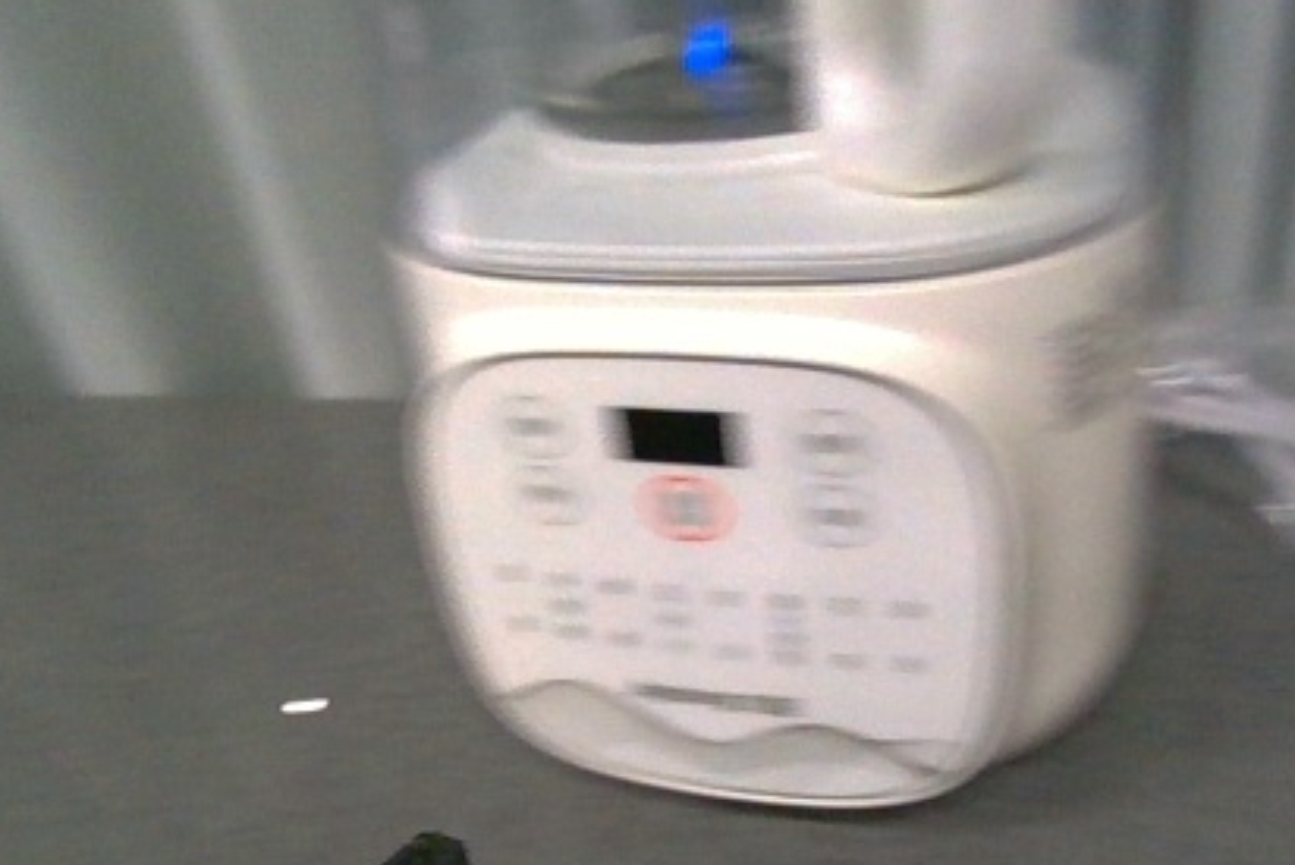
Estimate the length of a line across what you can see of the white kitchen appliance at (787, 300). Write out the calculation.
Physical size ≈ 17.6 cm
Edge pixels: (415, 332), (1148, 271)
Size in the image = √((1148 − 415)² + (332 − 271)²) = 736 px
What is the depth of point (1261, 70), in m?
0.471
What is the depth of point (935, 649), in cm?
30.2
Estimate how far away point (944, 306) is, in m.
0.261
